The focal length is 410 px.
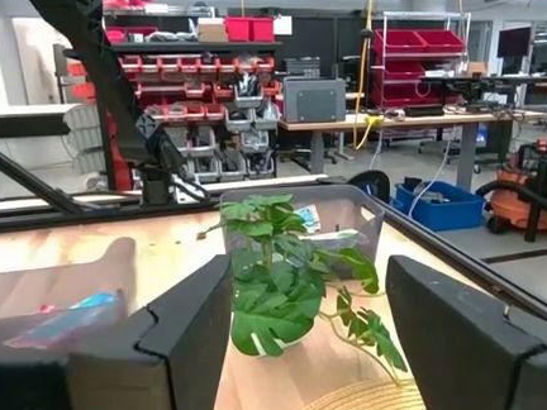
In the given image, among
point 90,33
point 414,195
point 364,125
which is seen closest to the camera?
point 90,33

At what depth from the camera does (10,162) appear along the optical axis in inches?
25.55

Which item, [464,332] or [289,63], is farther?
[289,63]

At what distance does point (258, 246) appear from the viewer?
33.3 cm

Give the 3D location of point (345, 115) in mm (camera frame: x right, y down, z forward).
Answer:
(406, -507, 2327)

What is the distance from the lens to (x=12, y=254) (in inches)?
22.99

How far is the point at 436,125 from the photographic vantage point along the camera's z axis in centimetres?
249.8

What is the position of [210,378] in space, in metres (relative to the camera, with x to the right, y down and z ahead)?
(-0.013, 0.035, 0.083)

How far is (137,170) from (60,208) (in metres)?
0.143

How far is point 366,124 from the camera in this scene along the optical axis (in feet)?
7.598

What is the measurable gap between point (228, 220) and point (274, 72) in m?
2.155

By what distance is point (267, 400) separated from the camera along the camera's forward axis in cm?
32.1

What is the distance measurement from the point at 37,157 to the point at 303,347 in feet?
12.859

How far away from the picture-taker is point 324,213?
64.1 centimetres

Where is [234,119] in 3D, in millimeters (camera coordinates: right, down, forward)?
(-220, -485, 2324)

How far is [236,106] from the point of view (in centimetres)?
233.9

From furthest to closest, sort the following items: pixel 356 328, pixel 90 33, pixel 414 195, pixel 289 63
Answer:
pixel 289 63 > pixel 414 195 > pixel 90 33 > pixel 356 328

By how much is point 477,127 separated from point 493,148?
34.83 inches

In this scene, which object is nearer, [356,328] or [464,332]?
[464,332]

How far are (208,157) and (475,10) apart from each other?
4.309m

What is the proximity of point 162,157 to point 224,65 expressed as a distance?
1.739 metres

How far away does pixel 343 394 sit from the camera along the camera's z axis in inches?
12.56

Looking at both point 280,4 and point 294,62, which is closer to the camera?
point 294,62
